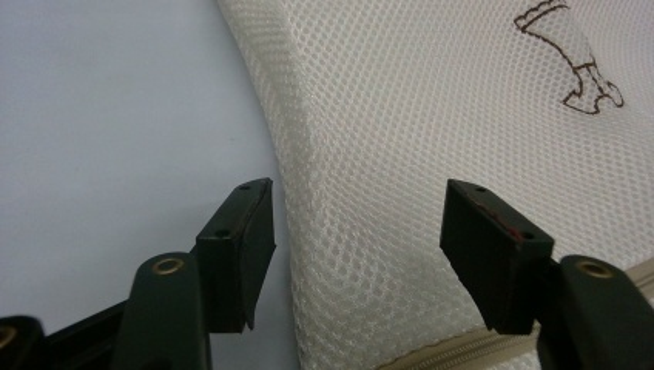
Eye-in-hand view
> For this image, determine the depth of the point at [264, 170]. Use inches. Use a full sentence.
The point at [264, 170] appears at a camera distance of 5.8 in.
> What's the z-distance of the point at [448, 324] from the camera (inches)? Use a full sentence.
From the lens, the point at [448, 324] is about 4.0 in away.
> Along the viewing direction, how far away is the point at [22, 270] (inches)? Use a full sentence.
Measured from the camera, the point at [22, 270] is 4.5 in away.
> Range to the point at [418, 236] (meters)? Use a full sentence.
The range from the camera to the point at [418, 236] is 0.130 m.
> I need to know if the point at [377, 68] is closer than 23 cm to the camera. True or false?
True
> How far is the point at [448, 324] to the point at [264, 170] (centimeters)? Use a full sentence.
The Euclidean distance from the point at [448, 324] to the point at [264, 170] measures 9.3 cm.
